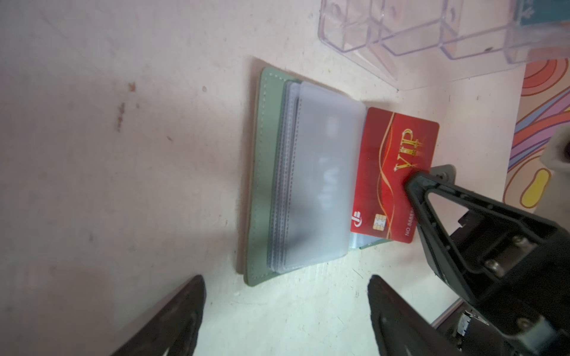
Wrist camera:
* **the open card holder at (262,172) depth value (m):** 0.109
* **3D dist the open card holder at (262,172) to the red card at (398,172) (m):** 0.105
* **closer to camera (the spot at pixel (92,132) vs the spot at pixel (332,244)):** spot at pixel (92,132)
